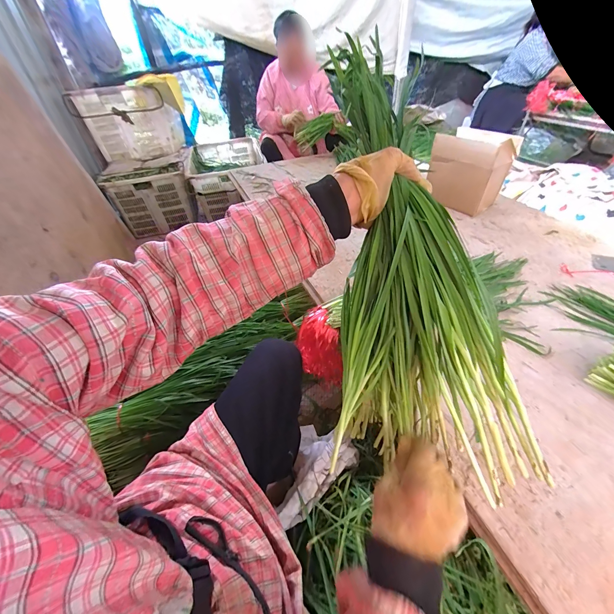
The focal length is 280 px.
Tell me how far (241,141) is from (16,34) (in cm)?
131.5

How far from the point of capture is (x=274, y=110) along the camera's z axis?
1736 mm

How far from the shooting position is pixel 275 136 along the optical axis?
1828 mm

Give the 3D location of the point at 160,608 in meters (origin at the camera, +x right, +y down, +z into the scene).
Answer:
(-0.108, 0.221, 0.203)

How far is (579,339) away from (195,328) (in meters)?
0.73

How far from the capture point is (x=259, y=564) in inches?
12.93

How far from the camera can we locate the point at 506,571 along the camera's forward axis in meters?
0.35

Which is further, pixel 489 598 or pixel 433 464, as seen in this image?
pixel 489 598

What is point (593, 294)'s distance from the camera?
0.67 metres

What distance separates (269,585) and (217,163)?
91.64 inches

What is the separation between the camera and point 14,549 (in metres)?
0.15

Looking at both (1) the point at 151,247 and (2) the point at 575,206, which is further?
(2) the point at 575,206

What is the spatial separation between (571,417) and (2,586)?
679mm

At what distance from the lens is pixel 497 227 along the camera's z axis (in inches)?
36.13

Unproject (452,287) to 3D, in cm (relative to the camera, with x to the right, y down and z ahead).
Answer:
(15.6, -2.1, 29.7)

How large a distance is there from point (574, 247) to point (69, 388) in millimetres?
1167

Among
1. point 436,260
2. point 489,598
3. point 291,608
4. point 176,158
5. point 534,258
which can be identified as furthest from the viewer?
point 176,158

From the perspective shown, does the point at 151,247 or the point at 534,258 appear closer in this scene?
the point at 151,247

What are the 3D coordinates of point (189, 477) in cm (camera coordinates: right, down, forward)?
(-16.9, 24.7, 40.0)

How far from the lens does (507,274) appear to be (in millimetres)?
735

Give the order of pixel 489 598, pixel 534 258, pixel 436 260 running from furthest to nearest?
pixel 534 258, pixel 489 598, pixel 436 260

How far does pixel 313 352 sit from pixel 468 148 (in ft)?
2.71

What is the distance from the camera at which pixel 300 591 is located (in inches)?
13.74
